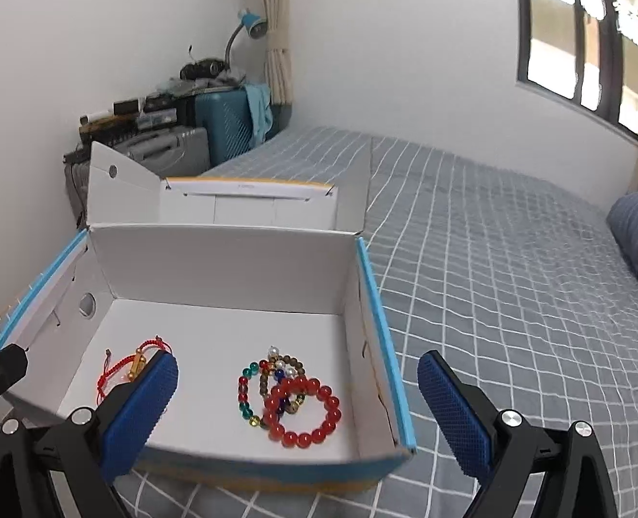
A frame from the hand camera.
Using depth, how far is the surface at 86,430 from the surface at 367,325? I need it in millimeters. No need to be exact. Don't use digits.
Answer: two hundred nineteen millimetres
Is it the case that the surface at 367,325 is closer to the camera than the surface at 553,293?
Answer: yes
Quick one: depth of the surface at 86,430? I need it in millimeters. No need to be exact. Don't use digits.
Answer: forty-nine millimetres
